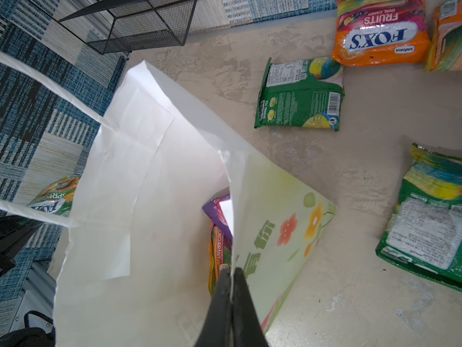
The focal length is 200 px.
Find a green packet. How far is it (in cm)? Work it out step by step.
Location: (301, 93)
Edges: (259, 91), (344, 94)
Size in pixels = √((344 - 259)² + (94 - 91)²) = 85 px
Physical size ≈ 14.6 cm
Depth = focal length · physical size / size in pixels = 200 · 14.6 / 85 = 34.4 cm
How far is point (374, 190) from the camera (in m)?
0.287
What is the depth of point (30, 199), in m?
0.572
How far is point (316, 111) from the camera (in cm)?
32.6
